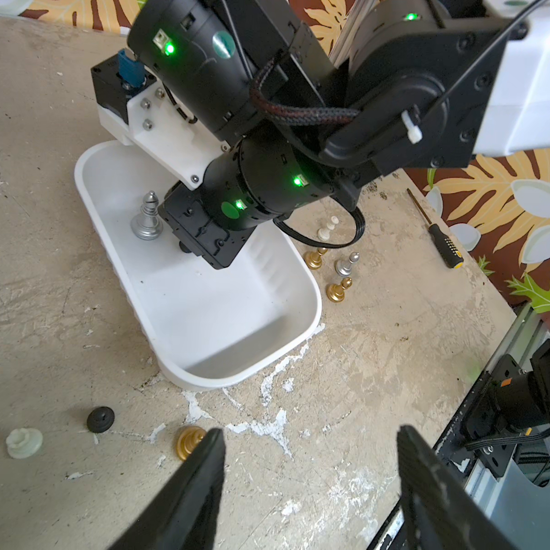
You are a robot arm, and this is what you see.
**Pushing the gold pawn at column 185, row 440 leftward: does that bring it nearer the image centre? Return JSON.**
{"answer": "no"}

**Which vertical edge of the picture, right or left, is nearest to the silver pawn at column 145, row 224? Return JSON.**
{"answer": "left"}

**If you had to nudge the silver pawn at column 145, row 224 into the gripper's reach, which direction, right or left, in the camera frame would you nudge it? Return JSON.**
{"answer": "right"}

